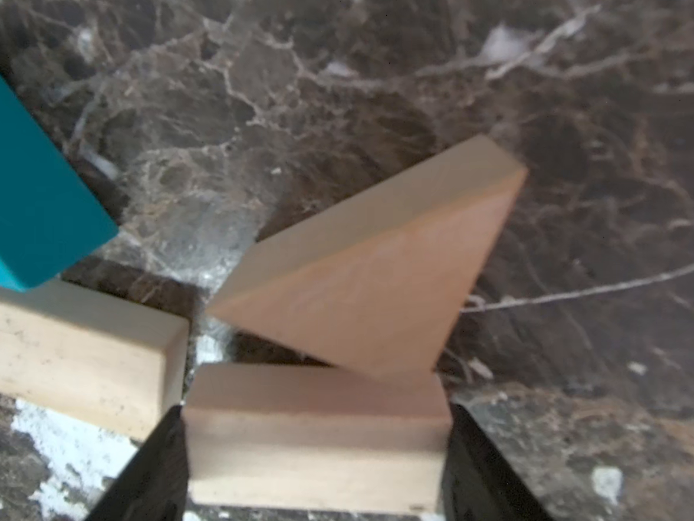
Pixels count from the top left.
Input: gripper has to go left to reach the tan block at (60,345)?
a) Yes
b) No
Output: a)
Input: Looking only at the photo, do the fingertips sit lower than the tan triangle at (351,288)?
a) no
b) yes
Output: b)
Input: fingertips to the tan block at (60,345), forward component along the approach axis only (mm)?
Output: 12mm.
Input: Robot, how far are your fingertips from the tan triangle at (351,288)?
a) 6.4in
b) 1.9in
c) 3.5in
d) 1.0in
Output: b)
